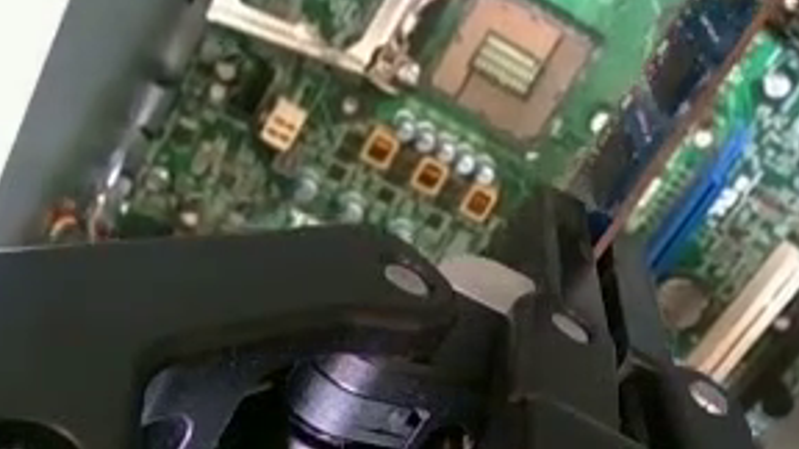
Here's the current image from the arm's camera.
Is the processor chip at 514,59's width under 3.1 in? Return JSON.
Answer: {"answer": true}
